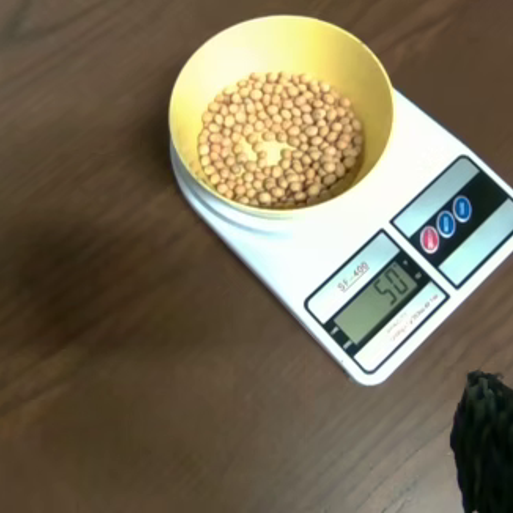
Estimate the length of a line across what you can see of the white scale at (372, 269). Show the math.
Physical size ~ 15.1 cm
Opposite edges: (262, 281), (427, 116)
Size in pixels = sqrt((427 - 262)**2 + (281 - 116)**2) = 233 px
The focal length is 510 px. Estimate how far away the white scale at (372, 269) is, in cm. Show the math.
Depth = focal length * physical size / size in pixels = 510 * 15.1 / 233 = 33.1 cm
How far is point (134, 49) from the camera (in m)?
0.397
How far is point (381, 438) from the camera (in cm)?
28.5
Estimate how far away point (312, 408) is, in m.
0.294
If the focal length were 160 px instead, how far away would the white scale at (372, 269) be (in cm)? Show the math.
Depth = focal length * physical size / size in pixels = 160 * 15.1 / 233 = 10.4 cm
